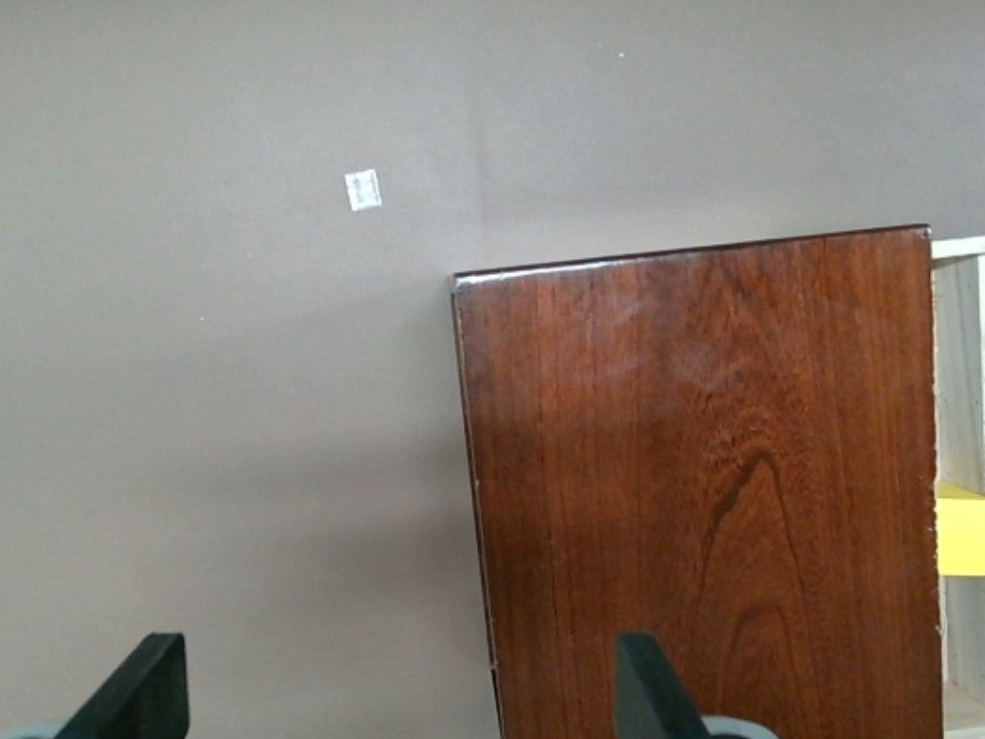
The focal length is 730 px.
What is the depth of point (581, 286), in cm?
38.5
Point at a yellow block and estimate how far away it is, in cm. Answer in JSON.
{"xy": [965, 516], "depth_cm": 44.9}
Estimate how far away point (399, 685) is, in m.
0.633
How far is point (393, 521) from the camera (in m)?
0.615
